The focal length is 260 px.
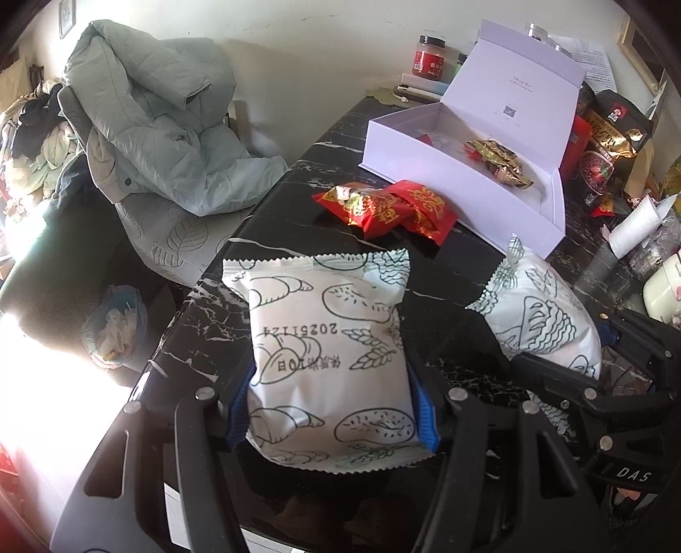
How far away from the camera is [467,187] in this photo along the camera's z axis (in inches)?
8.25

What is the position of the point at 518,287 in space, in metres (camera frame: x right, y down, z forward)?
(0.085, 0.007, 0.098)

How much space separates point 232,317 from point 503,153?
367 millimetres

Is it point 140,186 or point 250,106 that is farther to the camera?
point 250,106

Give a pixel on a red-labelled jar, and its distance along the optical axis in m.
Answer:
[430, 58], 0.397 m

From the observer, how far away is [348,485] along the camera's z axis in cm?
10.8

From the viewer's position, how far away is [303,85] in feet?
1.968

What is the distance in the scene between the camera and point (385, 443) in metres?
0.074

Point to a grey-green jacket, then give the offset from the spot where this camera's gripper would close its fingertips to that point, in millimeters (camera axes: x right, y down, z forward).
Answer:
[162, 123], offset (-405, -388, 319)

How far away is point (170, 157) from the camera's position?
455 millimetres

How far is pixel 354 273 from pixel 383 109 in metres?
0.453

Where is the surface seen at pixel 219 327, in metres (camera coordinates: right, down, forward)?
(-0.075, 0.037, 0.160)

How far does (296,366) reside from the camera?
0.257 ft

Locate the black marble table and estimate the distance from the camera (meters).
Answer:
[294,200], 0.238 meters

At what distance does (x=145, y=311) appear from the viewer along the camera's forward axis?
0.642 m

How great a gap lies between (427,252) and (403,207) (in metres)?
0.043

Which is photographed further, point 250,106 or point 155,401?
point 250,106

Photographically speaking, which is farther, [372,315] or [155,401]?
[155,401]

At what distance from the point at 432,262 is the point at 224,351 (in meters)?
0.170

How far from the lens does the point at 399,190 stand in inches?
8.91
